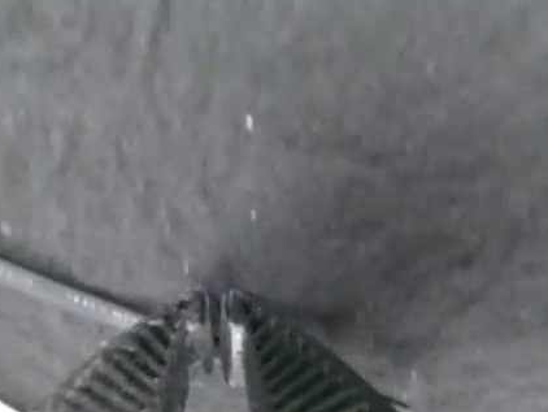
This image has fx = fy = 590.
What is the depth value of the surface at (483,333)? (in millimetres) 120
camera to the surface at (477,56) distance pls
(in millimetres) 86
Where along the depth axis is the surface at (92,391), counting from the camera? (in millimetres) 93
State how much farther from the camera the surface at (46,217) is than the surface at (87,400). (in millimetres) 21
